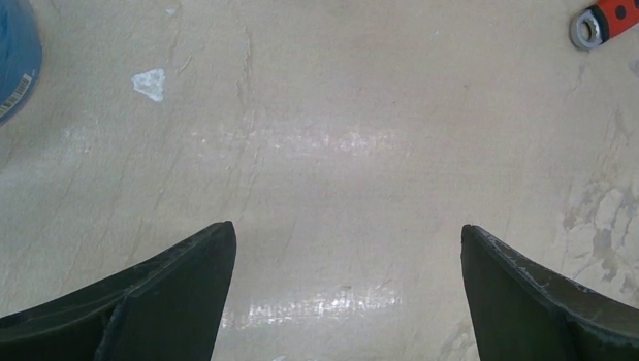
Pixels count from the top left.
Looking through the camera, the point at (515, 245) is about 33.5 cm away.
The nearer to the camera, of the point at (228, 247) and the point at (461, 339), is the point at (228, 247).
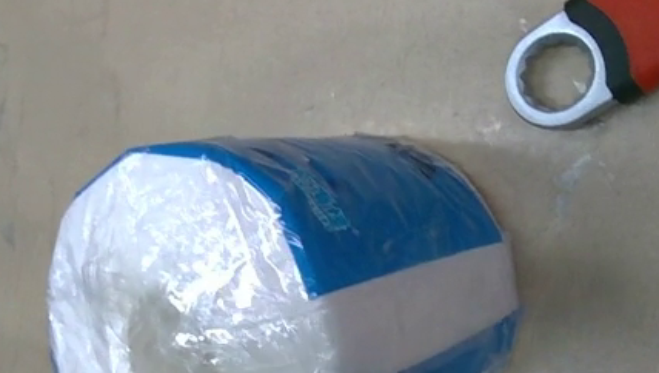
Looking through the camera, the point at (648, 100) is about 19.6 cm away.
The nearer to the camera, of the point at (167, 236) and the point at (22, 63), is the point at (167, 236).
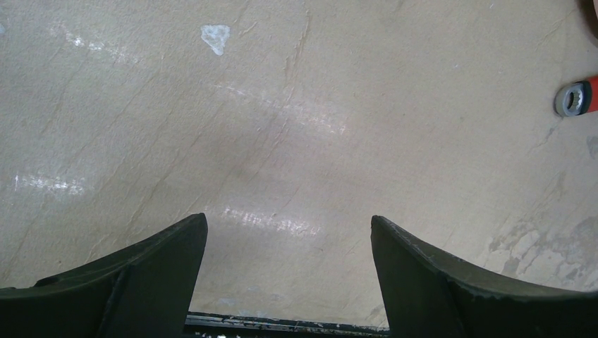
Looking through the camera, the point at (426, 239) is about 28.0 cm away.
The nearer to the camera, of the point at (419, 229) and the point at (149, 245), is the point at (149, 245).
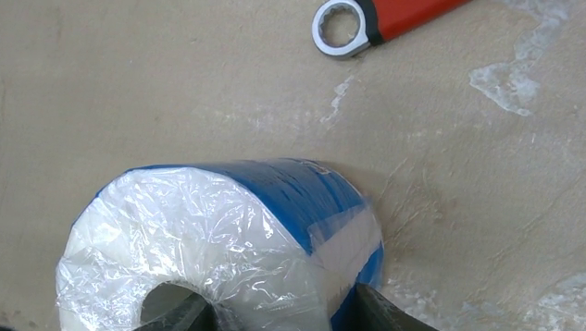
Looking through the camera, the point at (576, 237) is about 18.3 cm away.
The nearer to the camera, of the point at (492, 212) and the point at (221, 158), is the point at (492, 212).
